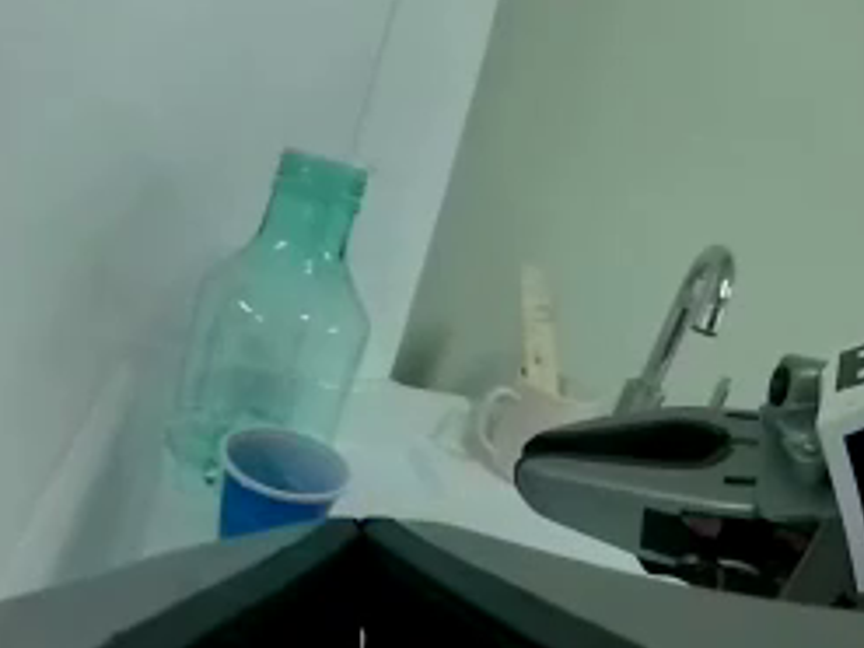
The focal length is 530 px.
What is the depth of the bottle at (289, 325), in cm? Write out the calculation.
True size ≈ 12.2 cm
Edges: (196, 302), (366, 344)
Apparent size = √((366 - 196)² + (344 - 302)²) = 175 px
Distance from the camera = focal length × true size / apparent size = 530 × 12.2 / 175 = 36.9 cm
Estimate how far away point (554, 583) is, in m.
0.08
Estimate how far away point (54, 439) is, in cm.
47.7
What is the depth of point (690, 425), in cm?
22.3
